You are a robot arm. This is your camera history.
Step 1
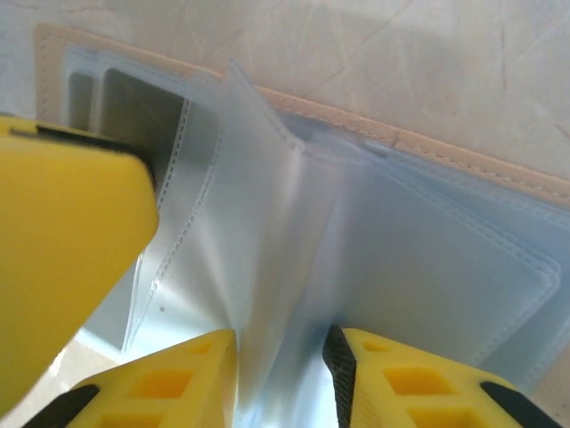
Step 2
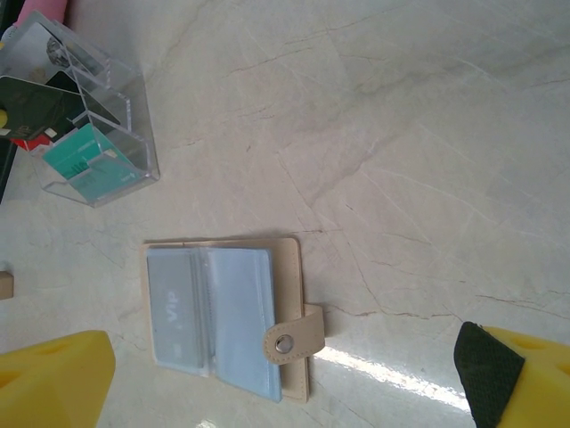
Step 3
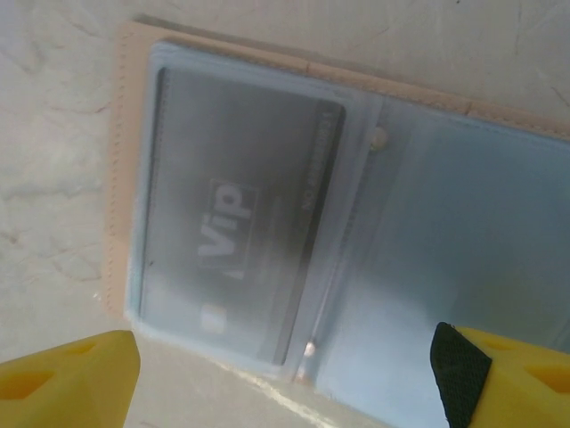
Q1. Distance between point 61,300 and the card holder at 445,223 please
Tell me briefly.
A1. 5.9 inches or so.

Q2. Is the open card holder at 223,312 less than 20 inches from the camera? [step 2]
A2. Yes

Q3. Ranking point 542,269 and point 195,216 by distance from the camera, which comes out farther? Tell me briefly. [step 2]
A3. Point 195,216 is farther.

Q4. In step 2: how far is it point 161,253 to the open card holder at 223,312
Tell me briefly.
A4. 3.0 inches

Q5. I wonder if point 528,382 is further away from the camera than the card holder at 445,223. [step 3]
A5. No

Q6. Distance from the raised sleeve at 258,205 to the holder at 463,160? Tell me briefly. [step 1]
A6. Close to 1.9 inches.

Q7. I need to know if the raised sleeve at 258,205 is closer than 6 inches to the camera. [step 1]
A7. Yes

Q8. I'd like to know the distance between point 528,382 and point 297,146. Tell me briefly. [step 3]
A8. About 2.9 inches.

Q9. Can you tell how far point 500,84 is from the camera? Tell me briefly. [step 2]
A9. Its depth is about 6.2 inches.

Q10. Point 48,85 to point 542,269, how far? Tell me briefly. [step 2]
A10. 13.2 inches

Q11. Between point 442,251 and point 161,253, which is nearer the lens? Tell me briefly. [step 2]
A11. Point 442,251 is closer.

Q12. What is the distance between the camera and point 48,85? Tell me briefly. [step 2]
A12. 10.3 inches from the camera.

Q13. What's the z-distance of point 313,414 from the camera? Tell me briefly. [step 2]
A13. Close to 8.6 inches.

